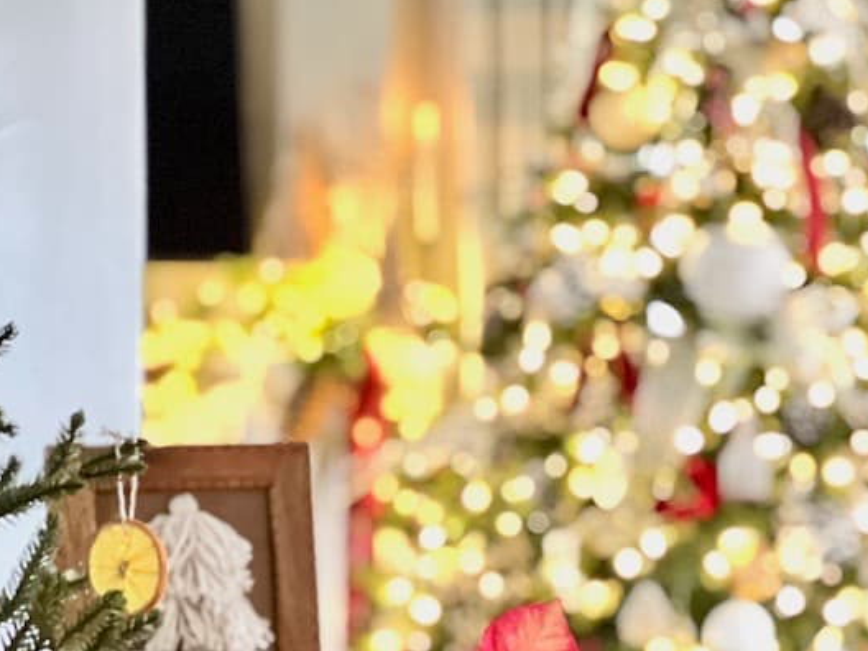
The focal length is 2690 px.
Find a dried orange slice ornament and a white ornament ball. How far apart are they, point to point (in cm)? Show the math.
Dried orange slice ornament: pixel (129, 564), depth ~ 171.4 cm
White ornament ball: pixel (735, 275), depth ~ 380.3 cm
Difference in the image plane ~ 77.5 cm
Depth difference = 380.3 - 171.4 = 208.9 cm
Total distance = sqrt(difference in the image plane**2 + depth difference**2) = sqrt(77.5**2 + 208.9**2) = 222.8 cm
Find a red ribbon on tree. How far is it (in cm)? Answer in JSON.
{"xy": [812, 201], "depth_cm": 390.6}
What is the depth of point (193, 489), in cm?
181.5
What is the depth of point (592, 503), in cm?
402.7
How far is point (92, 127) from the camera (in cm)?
245.9
